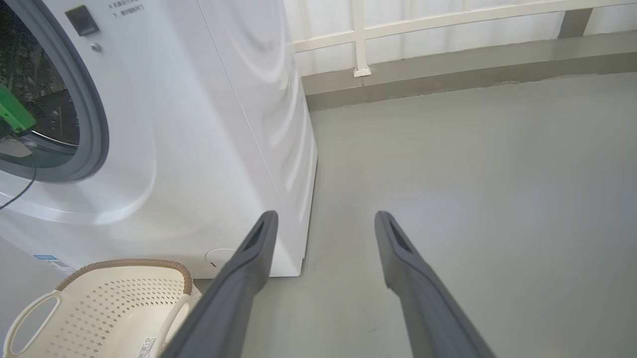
<question>what depth is the washing machine at (199, 125) at
A rough figure will do. Tell me briefly.</question>
<answer>Around 0.23m.</answer>
<question>Camera distance of the basket at (99, 308)? A rough figure will do. Tell me briefly.</question>
<answer>Roughly 0.43m from the viewpoint.</answer>
<question>For this image, determine the depth of the grey floor at (473, 174). A rough figure will do. Tell me briefly.</question>
<answer>The grey floor at (473, 174) sits about 0.55m away.</answer>
<question>Kindly provide the distance between the basket at (99, 308) and the washing machine at (199, 125). A rough figure will do. Tell me briefly.</question>
<answer>~0.45m</answer>
<question>What's the depth of the spot at (480, 83) in this frame? A rough figure will do. Tell me briefly.</question>
<answer>Around 0.85m.</answer>
<question>Which has the larger depth value, the spot at (346, 198) or the rail at (447, 20)? Tell me briefly.</question>
<answer>The rail at (447, 20) is deeper.</answer>
